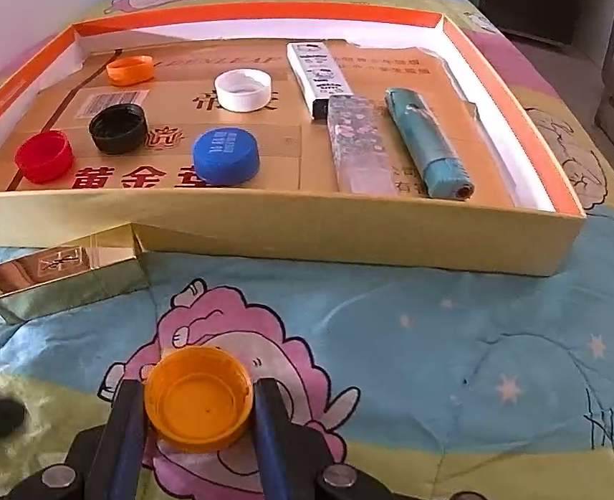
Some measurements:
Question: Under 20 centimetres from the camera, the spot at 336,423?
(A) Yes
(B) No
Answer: A

